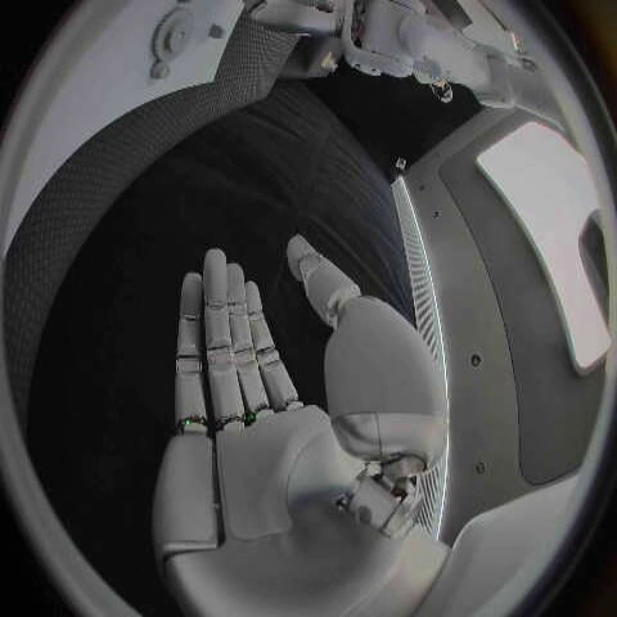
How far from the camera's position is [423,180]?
2.016 meters

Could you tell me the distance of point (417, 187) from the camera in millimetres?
2060

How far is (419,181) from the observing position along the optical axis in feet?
6.744
